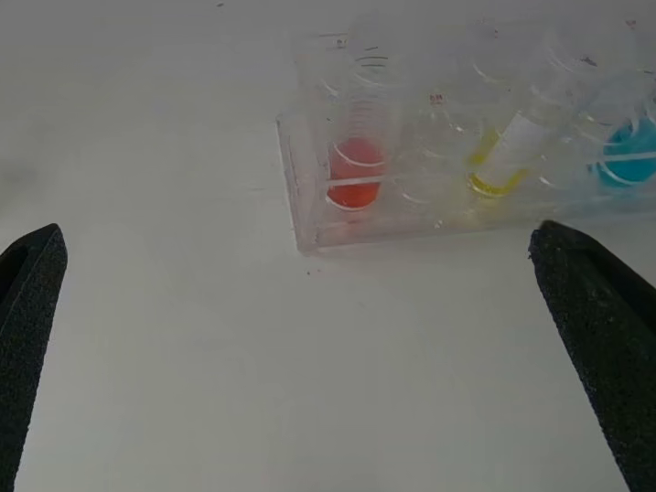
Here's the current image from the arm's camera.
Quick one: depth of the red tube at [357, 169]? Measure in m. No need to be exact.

About 0.34 metres.

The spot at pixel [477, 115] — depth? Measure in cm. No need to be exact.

About 37 centimetres.

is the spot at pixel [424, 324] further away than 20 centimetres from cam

Yes.

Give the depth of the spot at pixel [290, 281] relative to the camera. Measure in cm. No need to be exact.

About 31 centimetres.

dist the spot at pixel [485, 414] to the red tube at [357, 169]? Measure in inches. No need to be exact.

About 6 inches.

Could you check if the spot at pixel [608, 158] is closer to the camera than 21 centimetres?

No.

